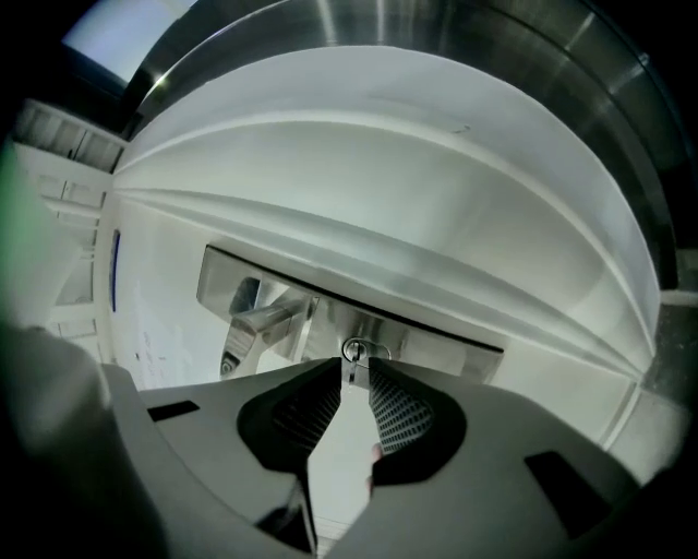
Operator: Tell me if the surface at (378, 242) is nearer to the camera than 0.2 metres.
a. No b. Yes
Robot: b.
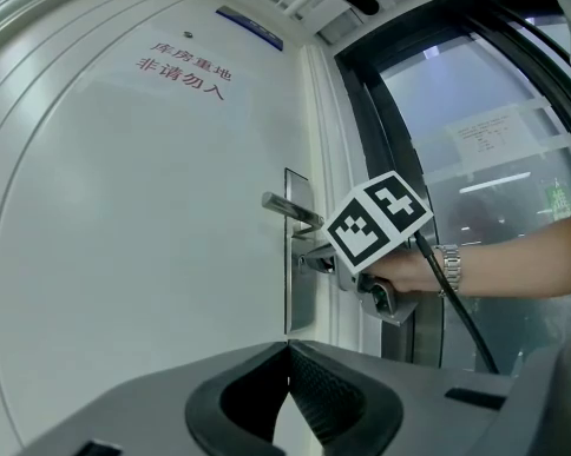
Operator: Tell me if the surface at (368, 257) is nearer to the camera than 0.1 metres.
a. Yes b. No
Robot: b.
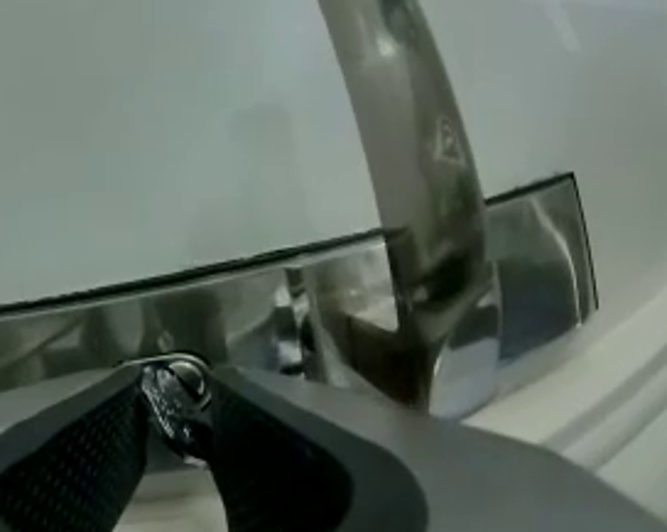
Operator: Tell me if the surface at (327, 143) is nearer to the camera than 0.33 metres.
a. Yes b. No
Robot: a.
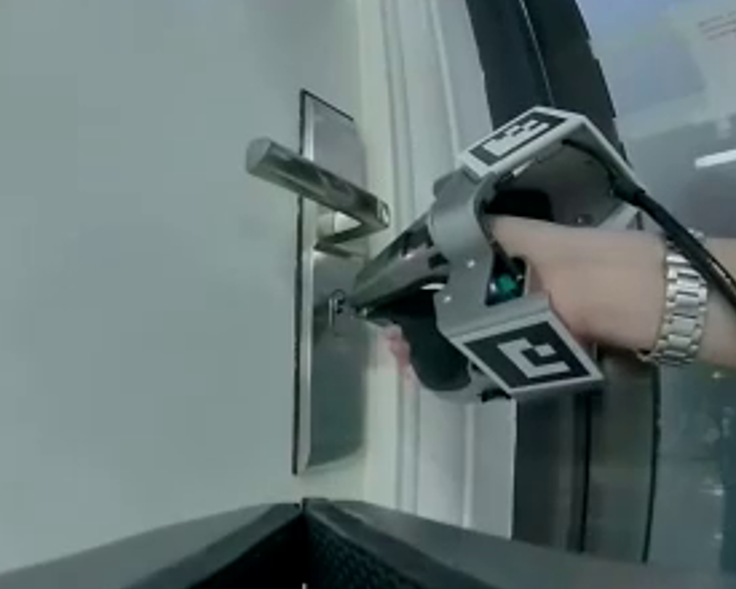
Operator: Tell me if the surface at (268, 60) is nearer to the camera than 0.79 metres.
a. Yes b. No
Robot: a.
